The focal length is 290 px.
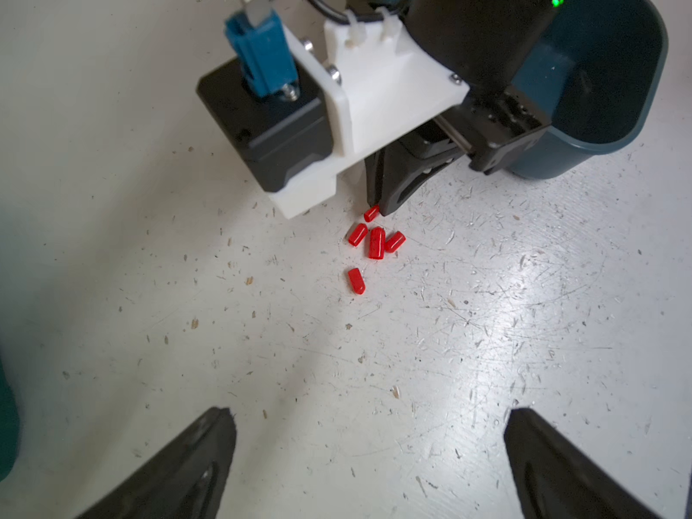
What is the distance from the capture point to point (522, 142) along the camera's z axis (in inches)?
4.98

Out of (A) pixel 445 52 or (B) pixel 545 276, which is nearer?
(A) pixel 445 52

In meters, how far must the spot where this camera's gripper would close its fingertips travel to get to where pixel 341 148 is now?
0.09

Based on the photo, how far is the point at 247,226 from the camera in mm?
231

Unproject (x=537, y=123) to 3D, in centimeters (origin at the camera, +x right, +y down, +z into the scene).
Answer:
(9.1, -6.0, 12.9)

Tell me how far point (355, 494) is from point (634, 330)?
9.83 inches

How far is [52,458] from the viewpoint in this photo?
0.648ft

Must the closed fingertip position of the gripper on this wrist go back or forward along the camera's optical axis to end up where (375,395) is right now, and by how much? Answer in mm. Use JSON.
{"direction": "forward", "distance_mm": 111}

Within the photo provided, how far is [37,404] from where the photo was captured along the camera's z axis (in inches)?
8.03

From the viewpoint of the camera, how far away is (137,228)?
0.754 feet

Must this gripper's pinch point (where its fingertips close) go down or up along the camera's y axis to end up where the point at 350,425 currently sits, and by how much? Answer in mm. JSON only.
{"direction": "down", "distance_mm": 58}

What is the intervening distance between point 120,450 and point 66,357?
2.70 inches

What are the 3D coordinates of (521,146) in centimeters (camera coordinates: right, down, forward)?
(8.3, -5.0, 12.9)

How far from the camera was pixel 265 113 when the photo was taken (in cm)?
9.2

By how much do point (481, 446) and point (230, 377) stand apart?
0.18 metres

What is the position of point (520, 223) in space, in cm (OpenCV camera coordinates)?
(15.1, -2.9, 23.7)

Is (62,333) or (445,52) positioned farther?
(62,333)

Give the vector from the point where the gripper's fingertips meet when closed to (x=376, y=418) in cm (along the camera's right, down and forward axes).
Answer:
(1.3, 5.5, 10.8)

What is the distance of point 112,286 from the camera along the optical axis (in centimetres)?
22.0

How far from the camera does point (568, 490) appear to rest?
0.06 m

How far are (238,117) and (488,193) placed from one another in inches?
8.57

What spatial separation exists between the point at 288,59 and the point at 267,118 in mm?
17

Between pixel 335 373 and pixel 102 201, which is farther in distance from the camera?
pixel 102 201

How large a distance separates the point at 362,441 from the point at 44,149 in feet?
1.03

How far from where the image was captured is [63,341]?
8.36 inches

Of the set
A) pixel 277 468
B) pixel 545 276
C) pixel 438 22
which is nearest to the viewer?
pixel 438 22

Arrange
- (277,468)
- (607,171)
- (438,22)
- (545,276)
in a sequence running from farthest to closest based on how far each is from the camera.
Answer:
(607,171) > (545,276) > (277,468) > (438,22)
